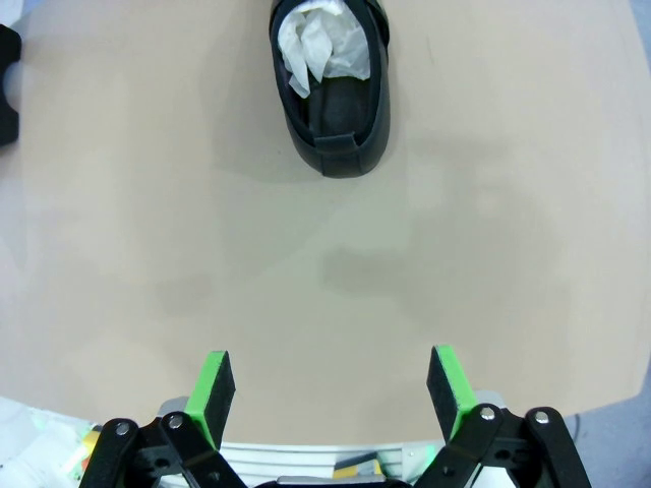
### Which would the camera see as farther away: point (502, 82) or point (135, 95)? Answer in JSON.
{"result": "point (135, 95)"}

### Looking at this photo, what's the depth of the shoe at (332, 86) in millimetres? A rough figure will do. Answer in JSON.
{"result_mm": 263}

### distance from camera to point (371, 312) in millimetres? A rough figure will do. Answer in JSON.
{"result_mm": 327}

### Of the two, point (422, 431) and point (560, 247), which one is farther back? Answer in JSON.
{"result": "point (422, 431)"}

### Point (597, 421) and point (470, 310): which one is nearer to the camera? Answer in JSON.
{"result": "point (470, 310)"}

